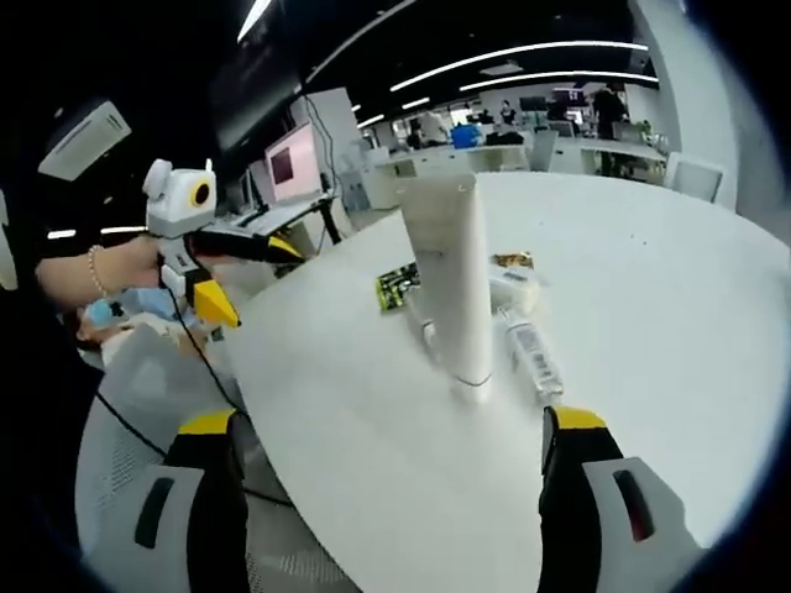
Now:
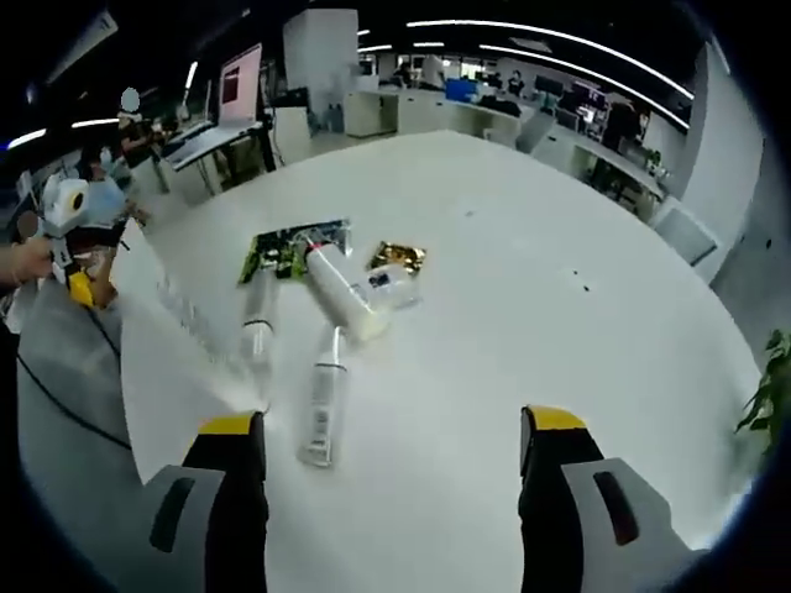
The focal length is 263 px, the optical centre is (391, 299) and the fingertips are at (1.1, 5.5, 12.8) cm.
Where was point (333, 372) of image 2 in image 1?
[527, 328]
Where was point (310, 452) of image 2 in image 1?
[542, 384]
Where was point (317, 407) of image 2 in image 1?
[530, 353]
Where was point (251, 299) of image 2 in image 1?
[416, 312]
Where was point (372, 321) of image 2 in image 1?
[529, 296]
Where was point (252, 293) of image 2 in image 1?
[414, 308]
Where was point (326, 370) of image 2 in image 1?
[521, 328]
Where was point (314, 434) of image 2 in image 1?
[539, 370]
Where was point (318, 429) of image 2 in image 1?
[540, 365]
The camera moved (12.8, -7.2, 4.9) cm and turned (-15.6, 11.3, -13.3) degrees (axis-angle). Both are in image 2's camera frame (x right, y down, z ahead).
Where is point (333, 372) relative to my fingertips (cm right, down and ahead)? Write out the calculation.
Match in image 1: (527, 328)
Lens distortion: too large to triangulate
Estimated depth: about 20.2 cm
Right of the camera: about -4.7 cm
Down from the camera: about 5.9 cm
Offset = (right, down, depth) - fingertips = (-4.7, 5.9, 20.2) - (1.1, 5.5, 12.8) = (-5.8, 0.4, 7.4) cm
Between the fingers? no
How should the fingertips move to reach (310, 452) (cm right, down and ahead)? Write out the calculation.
Match in image 1: (542, 384)
Lens distortion: too large to triangulate
Estimated depth: about 16.0 cm
Right of the camera: about -5.8 cm
Down from the camera: about 11.1 cm
Offset = (right, down, depth) - fingertips = (-5.8, 11.1, 16.0) - (1.1, 5.5, 12.8) = (-6.9, 5.6, 3.2) cm
Between the fingers? no
